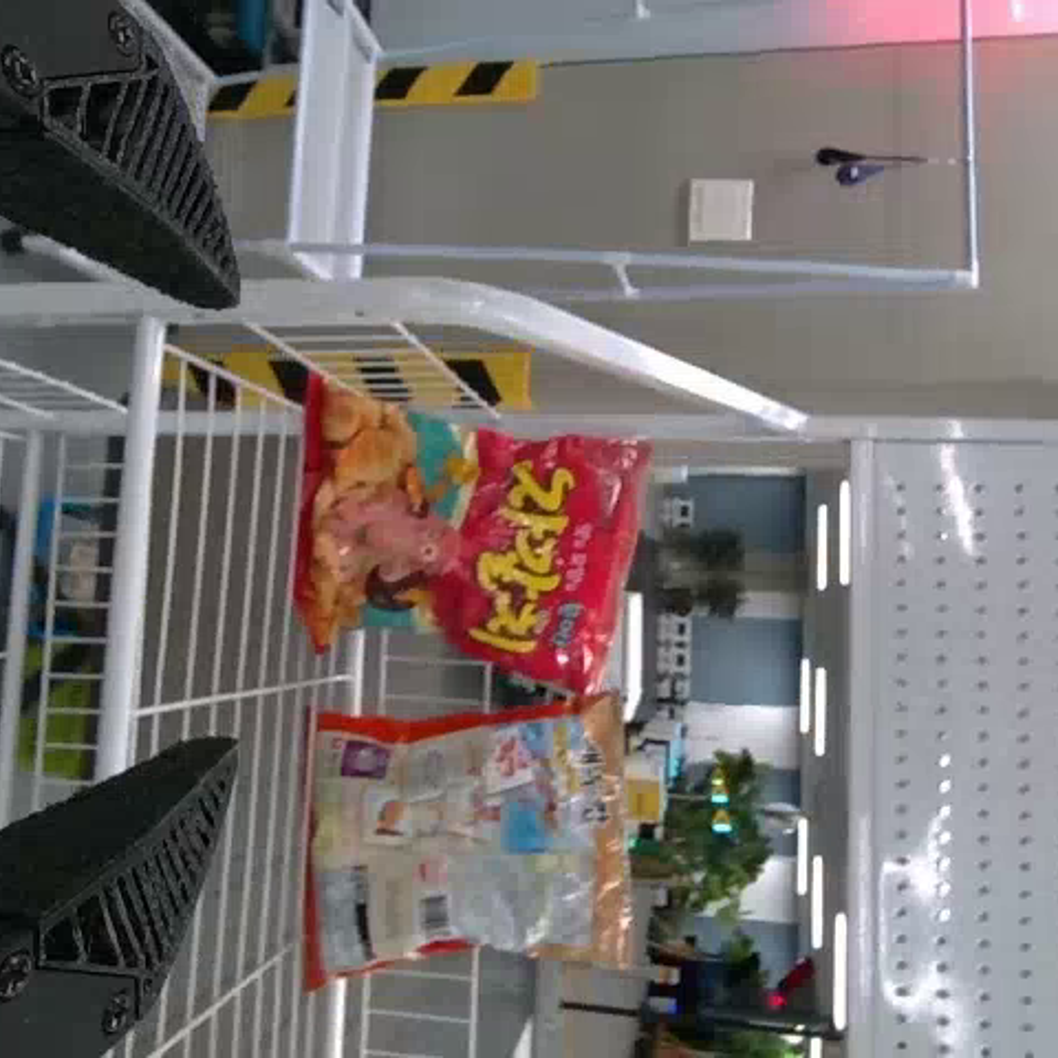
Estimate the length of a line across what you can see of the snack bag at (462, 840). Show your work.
Actual span: about 19.2 cm
Edge pixels: (311, 851), (621, 830)
Span in pixels = sqrt((621 - 311)^2 + (851 - 830)^2) = 311 px
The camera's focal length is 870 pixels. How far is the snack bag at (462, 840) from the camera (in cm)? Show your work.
Distance = focal length * actual span / span in pixels = 870 * 19.2 / 311 = 53.7 cm
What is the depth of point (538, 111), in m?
1.741
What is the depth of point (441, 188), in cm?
175.4
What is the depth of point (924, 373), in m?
1.552
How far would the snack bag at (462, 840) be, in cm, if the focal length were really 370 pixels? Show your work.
Distance = focal length * actual span / span in pixels = 370 * 19.2 / 311 = 22.8 cm
